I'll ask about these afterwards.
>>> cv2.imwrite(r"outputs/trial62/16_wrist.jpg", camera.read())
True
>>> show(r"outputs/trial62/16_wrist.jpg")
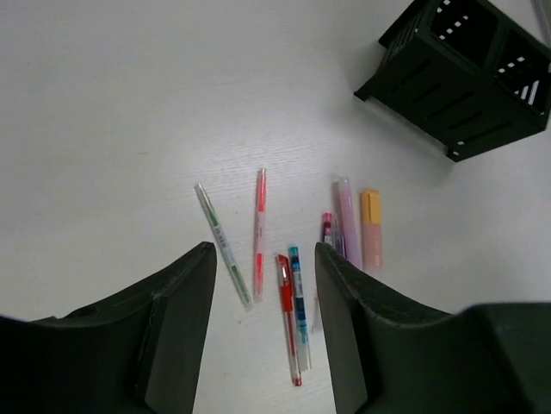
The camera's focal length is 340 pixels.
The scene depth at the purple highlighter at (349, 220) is 16 inches.
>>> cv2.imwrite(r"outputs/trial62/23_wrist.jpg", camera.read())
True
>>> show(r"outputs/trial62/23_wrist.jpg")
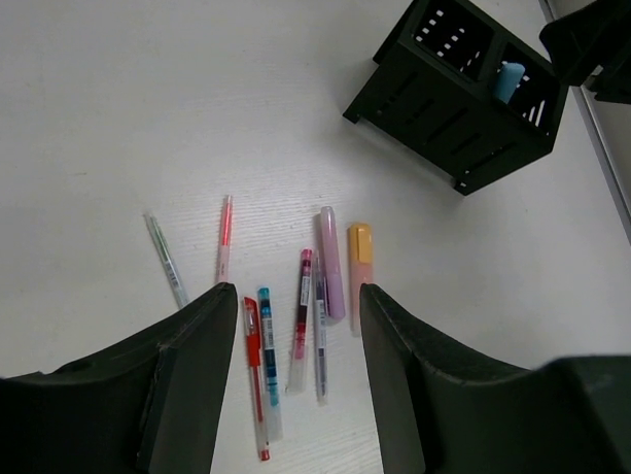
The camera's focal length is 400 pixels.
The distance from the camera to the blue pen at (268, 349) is 15 inches.
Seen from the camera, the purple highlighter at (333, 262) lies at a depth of 16 inches.
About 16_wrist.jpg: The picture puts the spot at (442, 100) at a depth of 16 inches.
